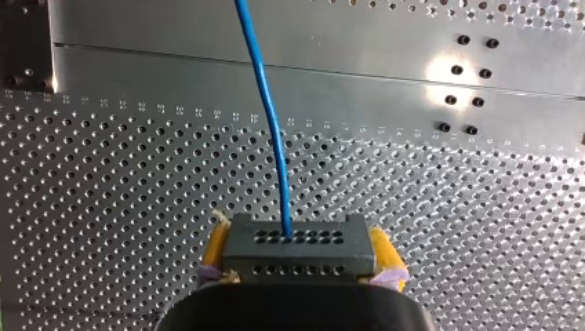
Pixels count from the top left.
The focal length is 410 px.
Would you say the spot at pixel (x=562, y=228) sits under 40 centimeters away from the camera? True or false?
false
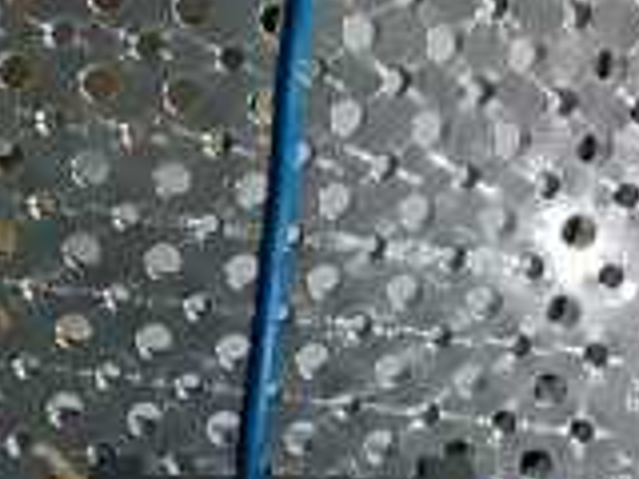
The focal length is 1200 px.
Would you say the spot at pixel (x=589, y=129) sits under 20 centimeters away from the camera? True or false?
false
